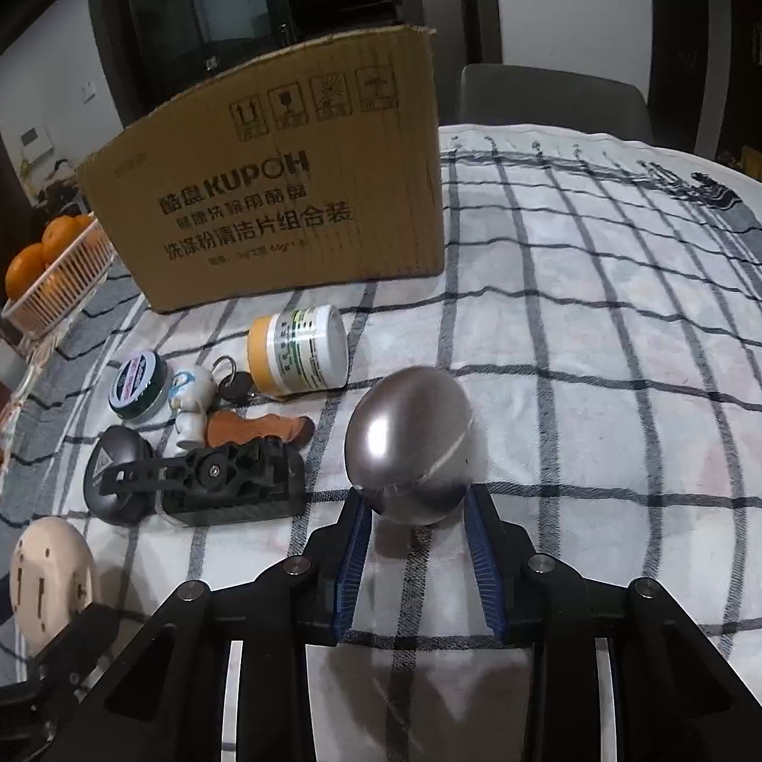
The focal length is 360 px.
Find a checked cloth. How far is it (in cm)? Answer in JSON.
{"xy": [646, 381], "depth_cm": 15.6}
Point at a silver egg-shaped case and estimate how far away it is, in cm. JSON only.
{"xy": [412, 446], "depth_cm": 10.9}
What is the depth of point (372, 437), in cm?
11.0
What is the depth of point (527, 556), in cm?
8.0
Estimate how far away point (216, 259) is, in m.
0.193
